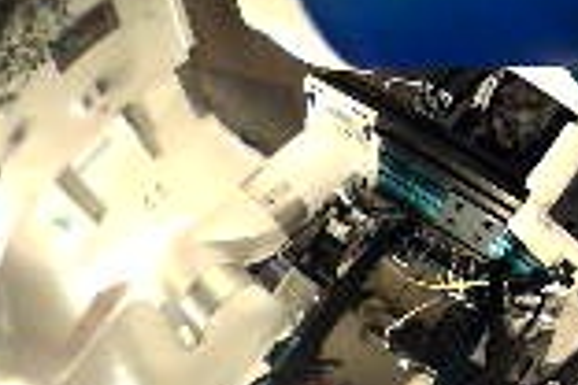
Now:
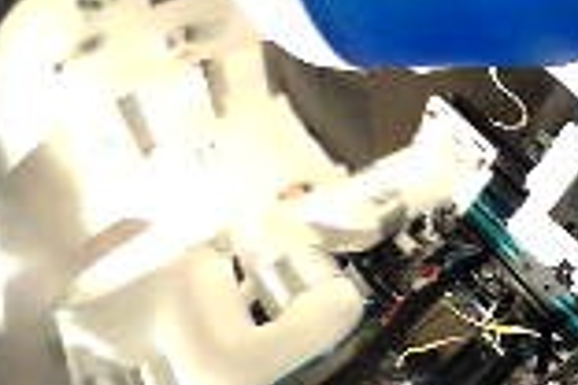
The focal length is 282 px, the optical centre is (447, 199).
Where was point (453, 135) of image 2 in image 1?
[331, 108]
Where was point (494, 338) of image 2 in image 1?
[461, 296]
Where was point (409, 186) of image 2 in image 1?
[298, 176]
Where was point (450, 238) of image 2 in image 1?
[373, 212]
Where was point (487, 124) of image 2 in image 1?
[368, 93]
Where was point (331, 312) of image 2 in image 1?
[249, 324]
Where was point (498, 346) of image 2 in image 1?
[467, 302]
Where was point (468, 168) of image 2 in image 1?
[359, 138]
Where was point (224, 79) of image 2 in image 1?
[149, 119]
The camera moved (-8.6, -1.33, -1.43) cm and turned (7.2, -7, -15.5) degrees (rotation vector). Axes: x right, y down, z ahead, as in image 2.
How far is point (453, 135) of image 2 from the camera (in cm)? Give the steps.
Match in image 1: (331, 108)
Lens distortion: too large to triangulate
Depth by eye ≈ 40.4 cm
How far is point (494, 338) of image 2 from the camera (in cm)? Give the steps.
Match in image 1: (461, 296)
Lens distortion: too large to triangulate
Depth by eye ≈ 70.8 cm
